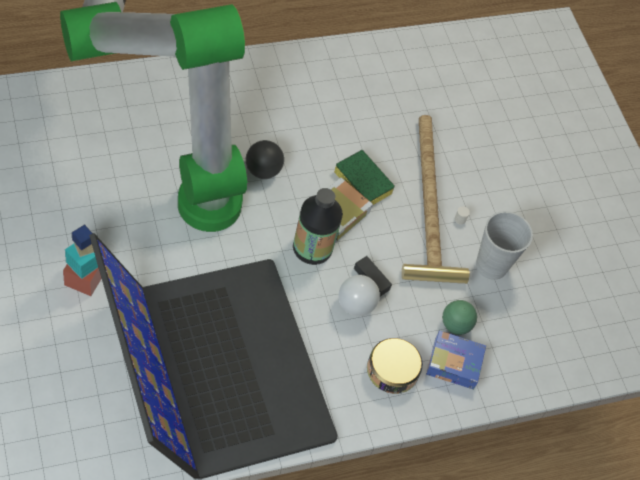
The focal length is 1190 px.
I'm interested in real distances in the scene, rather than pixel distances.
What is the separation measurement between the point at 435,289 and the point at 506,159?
31.8cm

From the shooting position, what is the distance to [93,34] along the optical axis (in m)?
1.878

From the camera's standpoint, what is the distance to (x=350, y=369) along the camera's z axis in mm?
1883

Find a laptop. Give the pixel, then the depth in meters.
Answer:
(217, 366), 1.841 meters

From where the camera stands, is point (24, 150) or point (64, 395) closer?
point (64, 395)

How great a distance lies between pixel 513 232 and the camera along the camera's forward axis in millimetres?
1982

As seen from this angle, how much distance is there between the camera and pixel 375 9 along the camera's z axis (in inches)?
133.96

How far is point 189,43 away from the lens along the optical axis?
5.616 feet

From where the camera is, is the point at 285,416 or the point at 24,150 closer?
the point at 285,416

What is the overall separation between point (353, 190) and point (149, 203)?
13.64 inches

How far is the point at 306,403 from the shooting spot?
1828mm

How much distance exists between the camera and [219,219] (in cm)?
195.7

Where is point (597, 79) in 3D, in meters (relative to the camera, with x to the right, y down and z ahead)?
(0.534, -0.309, 2.286)

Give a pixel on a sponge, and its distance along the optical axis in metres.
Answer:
(365, 177), 2.054 metres

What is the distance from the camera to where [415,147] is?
2137 mm

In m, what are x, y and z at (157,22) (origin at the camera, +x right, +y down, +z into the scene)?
(-0.245, -0.327, 1.788)

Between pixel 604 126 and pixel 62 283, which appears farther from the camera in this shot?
pixel 604 126

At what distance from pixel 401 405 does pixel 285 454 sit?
0.206m

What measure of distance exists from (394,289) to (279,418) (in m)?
0.312
